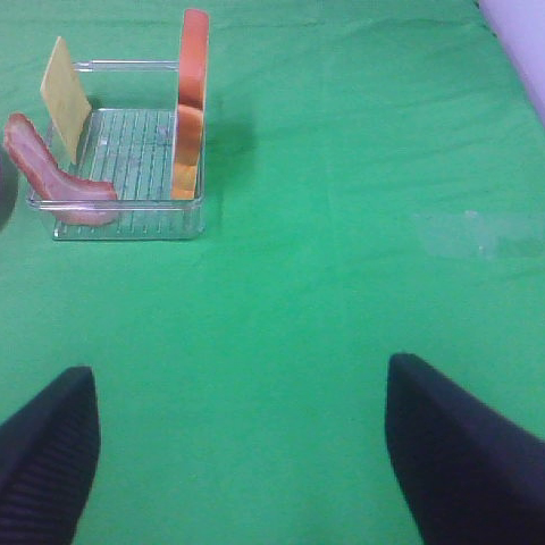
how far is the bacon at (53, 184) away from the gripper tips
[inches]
14.4
